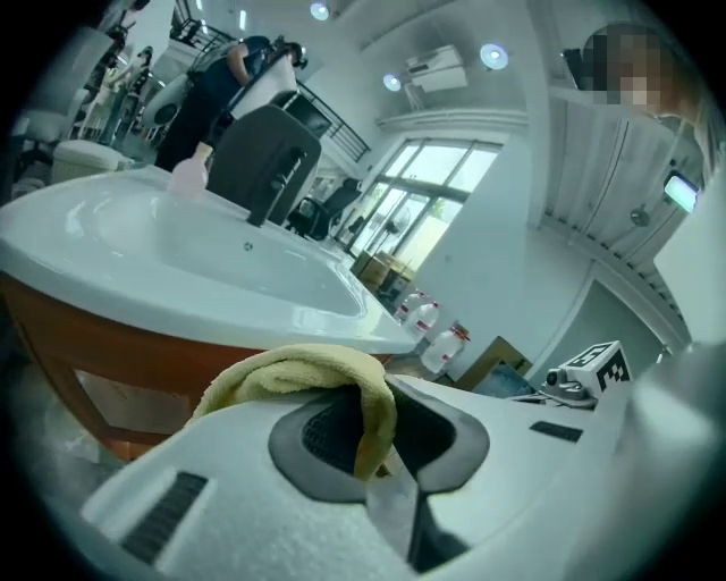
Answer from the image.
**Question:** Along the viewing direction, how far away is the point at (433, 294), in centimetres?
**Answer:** 272.0

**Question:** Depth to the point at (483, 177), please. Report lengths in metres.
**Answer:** 2.575

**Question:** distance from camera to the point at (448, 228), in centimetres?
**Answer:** 282.9

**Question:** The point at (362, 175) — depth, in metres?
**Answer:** 4.940

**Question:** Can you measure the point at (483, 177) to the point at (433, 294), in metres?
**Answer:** 2.521

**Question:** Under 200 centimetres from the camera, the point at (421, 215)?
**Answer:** No.

